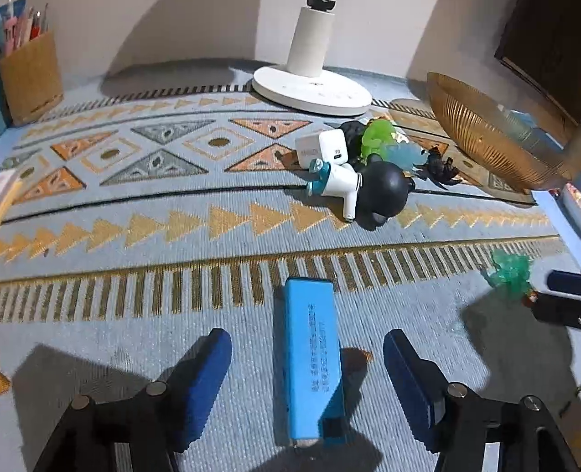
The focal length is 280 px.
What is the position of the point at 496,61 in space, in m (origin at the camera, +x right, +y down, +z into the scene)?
(0.425, -0.387, 0.387)

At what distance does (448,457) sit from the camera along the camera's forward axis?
0.131ft

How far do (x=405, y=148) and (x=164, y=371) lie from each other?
0.232 metres

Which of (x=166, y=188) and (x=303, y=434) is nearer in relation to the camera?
(x=303, y=434)

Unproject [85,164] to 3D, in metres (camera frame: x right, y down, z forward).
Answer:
(-0.175, -0.065, 0.188)

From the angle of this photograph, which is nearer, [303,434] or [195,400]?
[195,400]

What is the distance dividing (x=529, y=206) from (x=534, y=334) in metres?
0.226

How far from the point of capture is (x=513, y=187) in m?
0.303

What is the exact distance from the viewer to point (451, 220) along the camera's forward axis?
0.697ft

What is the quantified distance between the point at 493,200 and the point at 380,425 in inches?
10.96

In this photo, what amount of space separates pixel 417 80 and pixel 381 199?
0.417 m

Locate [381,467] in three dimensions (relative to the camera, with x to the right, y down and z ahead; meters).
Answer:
(0.040, 0.103, 0.089)

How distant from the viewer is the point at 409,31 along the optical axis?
1.158 feet

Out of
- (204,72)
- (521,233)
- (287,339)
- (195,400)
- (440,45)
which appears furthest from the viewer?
(440,45)

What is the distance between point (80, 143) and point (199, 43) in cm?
24.1

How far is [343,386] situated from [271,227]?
0.101 metres

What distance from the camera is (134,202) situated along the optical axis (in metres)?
0.168

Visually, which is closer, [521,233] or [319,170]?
[319,170]

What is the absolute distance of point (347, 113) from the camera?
295 millimetres

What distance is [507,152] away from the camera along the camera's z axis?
23.1 cm

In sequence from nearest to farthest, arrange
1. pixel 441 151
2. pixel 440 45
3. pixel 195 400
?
pixel 195 400 → pixel 441 151 → pixel 440 45

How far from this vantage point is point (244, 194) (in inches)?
7.37

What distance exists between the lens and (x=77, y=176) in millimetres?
177
